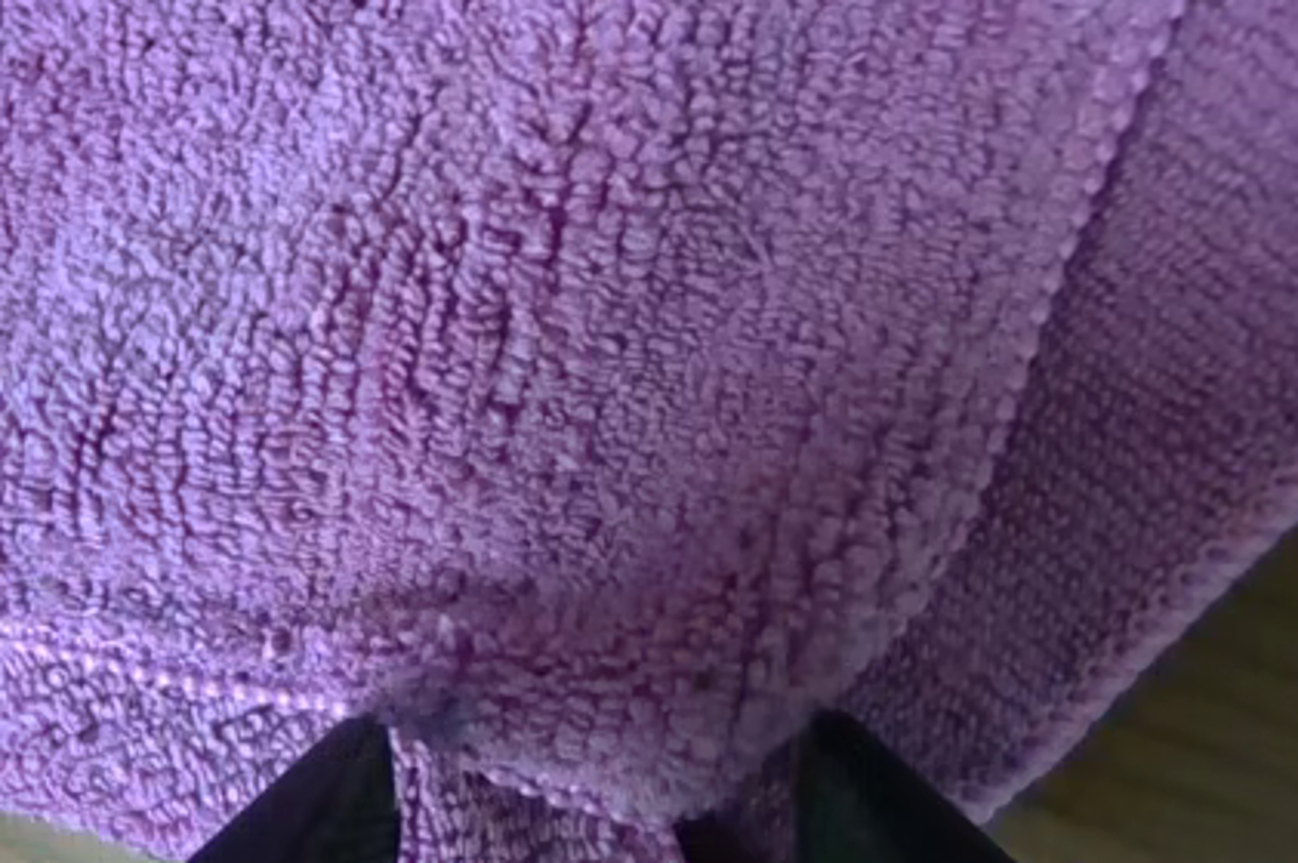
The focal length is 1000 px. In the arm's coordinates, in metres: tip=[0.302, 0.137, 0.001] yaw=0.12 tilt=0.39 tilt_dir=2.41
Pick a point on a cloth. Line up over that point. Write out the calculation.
Cloth: pixel (587, 319)
Spot straight below the gripper: (581, 790)
Gap right in the picture ≈ -0.002 m
Gap up in the picture ≈ 0.045 m
Picture right, in the arm's axes = (cos(yaw), sin(yaw)) = (cos(0.12), sin(0.12)) = (0.993, 0.120)
Picture up, in the arm's axes = (-sin(yaw), cos(yaw)) = (-0.120, 0.993)
Move = gap right × picture right + gap up × picture up = -0.002 × (0.993, 0.120) + 0.045 × (-0.120, 0.993) = (-0.007, 0.044) m
Goal = tip + move = (0.302, 0.137) + (-0.007, 0.044) = (0.295, 0.181) m
Length of the move = √((-0.007)² + 0.044²) = 0.045 m
Lined up before moving (within 0.02 m)? 0.045 ≥ 0.02, so no
